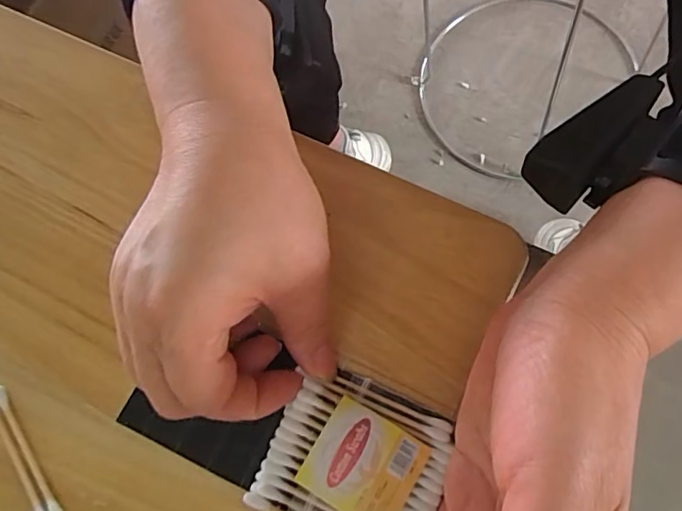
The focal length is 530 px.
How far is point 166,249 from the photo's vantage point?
0.198 m

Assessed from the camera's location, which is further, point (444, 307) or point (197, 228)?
point (444, 307)

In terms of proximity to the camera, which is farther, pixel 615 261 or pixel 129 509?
pixel 129 509

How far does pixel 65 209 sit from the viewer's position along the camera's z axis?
299 mm

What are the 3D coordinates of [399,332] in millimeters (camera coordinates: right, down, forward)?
(28, 35, 247)

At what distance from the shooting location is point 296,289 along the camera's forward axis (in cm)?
21.3

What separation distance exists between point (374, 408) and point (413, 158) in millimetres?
633

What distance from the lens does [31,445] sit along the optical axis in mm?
266

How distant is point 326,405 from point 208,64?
14.8 centimetres

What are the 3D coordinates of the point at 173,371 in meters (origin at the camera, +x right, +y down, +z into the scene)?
(-0.059, 0.041, 0.206)

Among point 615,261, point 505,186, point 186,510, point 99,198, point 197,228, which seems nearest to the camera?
point 615,261

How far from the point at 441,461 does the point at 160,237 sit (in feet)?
0.460

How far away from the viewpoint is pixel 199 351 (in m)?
0.198

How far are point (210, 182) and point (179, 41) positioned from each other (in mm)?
66

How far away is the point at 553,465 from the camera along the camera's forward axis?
0.146m

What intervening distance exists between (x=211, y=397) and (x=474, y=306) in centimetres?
11.7

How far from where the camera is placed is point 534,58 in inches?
32.42

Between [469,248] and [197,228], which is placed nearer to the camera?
[197,228]

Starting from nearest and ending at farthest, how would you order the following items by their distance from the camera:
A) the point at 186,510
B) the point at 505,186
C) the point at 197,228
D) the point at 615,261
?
the point at 615,261 < the point at 197,228 < the point at 186,510 < the point at 505,186

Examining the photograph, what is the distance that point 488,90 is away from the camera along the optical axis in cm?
82.7

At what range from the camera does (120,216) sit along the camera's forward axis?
294mm

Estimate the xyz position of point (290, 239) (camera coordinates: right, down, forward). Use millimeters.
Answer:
(-18, -7, 206)

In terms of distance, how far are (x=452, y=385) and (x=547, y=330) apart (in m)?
0.075
